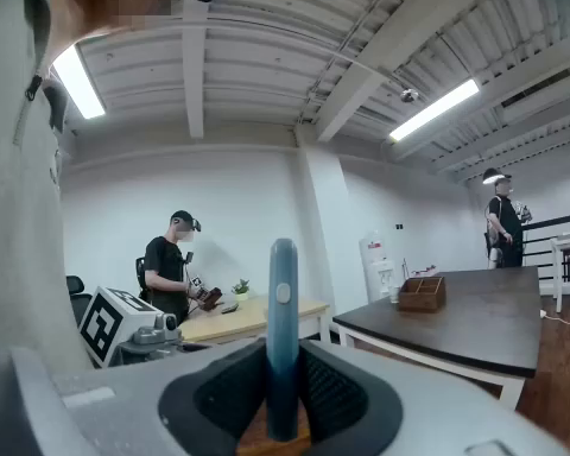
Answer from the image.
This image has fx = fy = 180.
Which is the closer of the two, pixel (375, 168) or the blue utility knife @ (282, 309)?
1. pixel (375, 168)
2. the blue utility knife @ (282, 309)
Answer: 2
am i right that pixel (359, 165) is further from camera than pixel (225, 302)
1. Yes
2. No
Answer: 1
If I'm looking through this camera, how far away is pixel (380, 287)?
1. 7.0ft
2. 10.8ft
Answer: 1
I'd like the distance from the camera to pixel (374, 115).
1. 7.8ft
2. 13.5ft
Answer: 1
Say the depth of pixel (138, 168).
1. 5.8ft
2. 11.5ft
Answer: 1
Quick one: depth of pixel (335, 251)?
1. 6.8ft
2. 10.1ft
3. 4.6ft
4. 3.1ft
Answer: 1
What is the distance between pixel (335, 251) and the blue utility knife @ (282, 309), measured point to point?
1. 66.7ft
2. 6.8ft
3. 14.6ft
4. 31.2ft
Answer: 2
